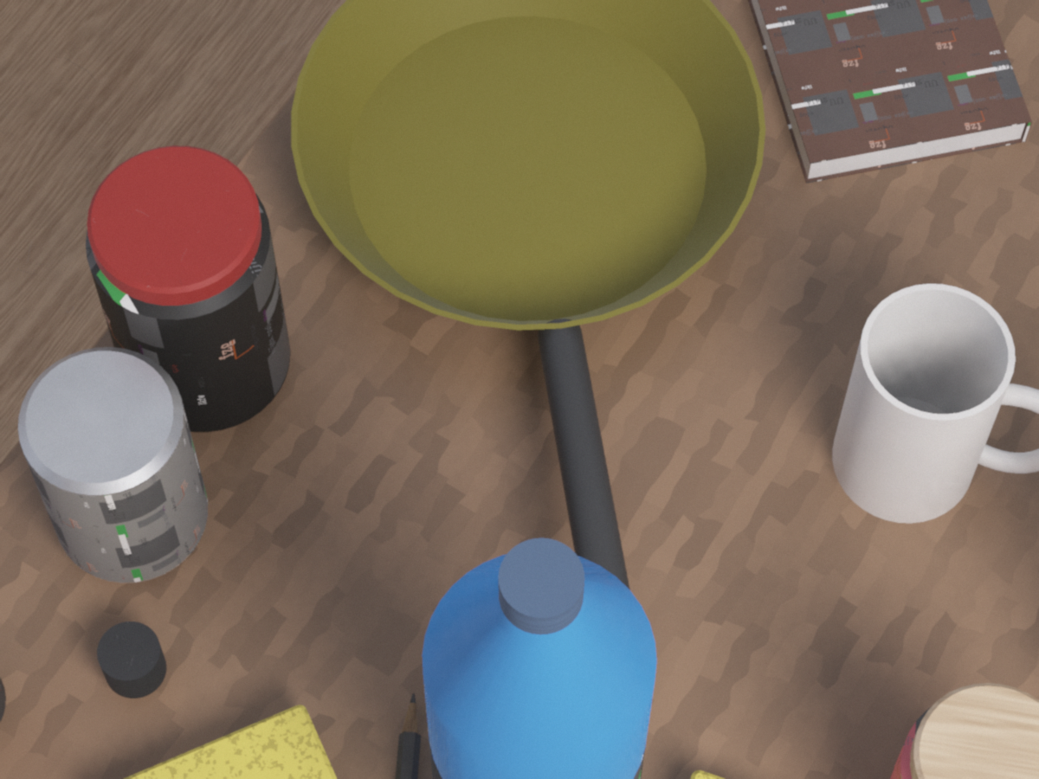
how far away is the jar @ <191, 280> from the camera in this shot
(Unit: centimetres) A rough figure will do.
Answer:
It's roughly 112 centimetres from the lens.
From where this photo was taken, how far away is the bottle @ <538, 671> in centimetres? A rough figure will do.
Answer:
90 centimetres from the camera.
Depth to the cap @ <132, 659>, please. (Unit: centimetres) A rough figure will do.
Answer:
116 centimetres, roughly.
At what distance from the camera does the point at <889, 133> appear in centimetres? A rough figure will do.
Answer:
Roughly 130 centimetres from the viewpoint.
How far does the point at <246, 165> lie from the point of view of this shot in centimetres? A rough figure will do.
Answer:
Approximately 131 centimetres.
Estimate the camera's range to the pan @ <532, 174>. (Unit: centimetres) A rough figure will do.
Answer:
Estimated at 131 centimetres.
